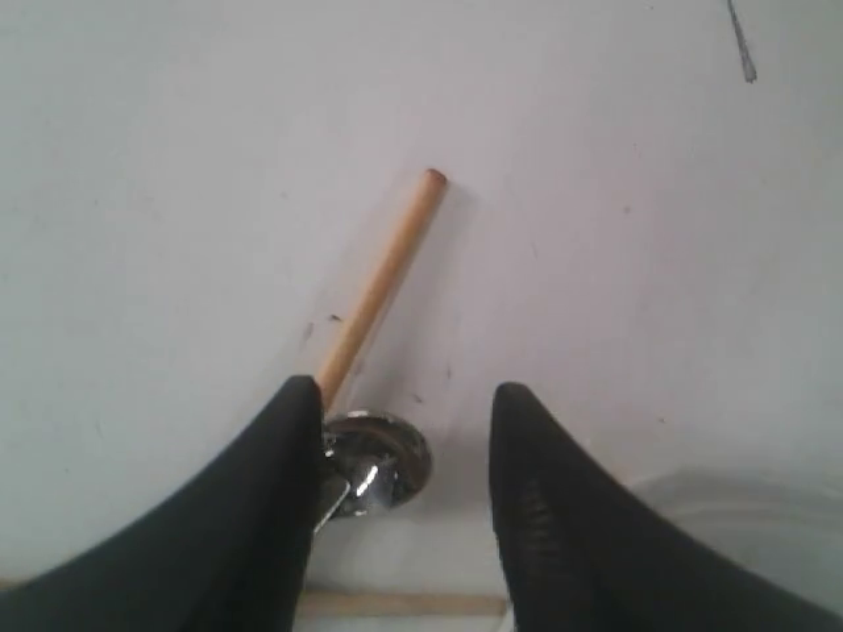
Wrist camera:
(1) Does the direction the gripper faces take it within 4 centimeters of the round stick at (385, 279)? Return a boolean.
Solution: true
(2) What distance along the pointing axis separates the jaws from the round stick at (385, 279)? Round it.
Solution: 6 centimeters
